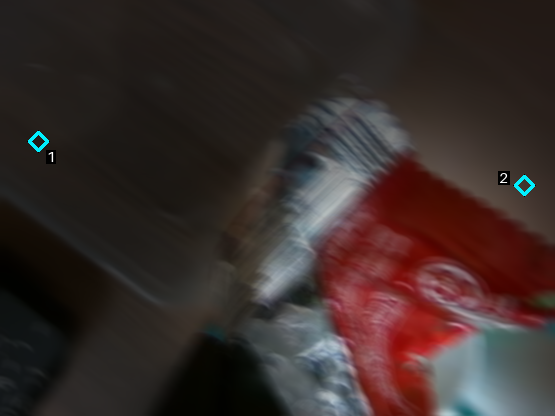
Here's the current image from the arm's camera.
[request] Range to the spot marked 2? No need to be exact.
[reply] 323 millimetres.
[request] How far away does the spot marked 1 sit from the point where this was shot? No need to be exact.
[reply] 278 millimetres.
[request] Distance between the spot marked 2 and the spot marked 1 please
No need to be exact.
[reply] 338 millimetres.
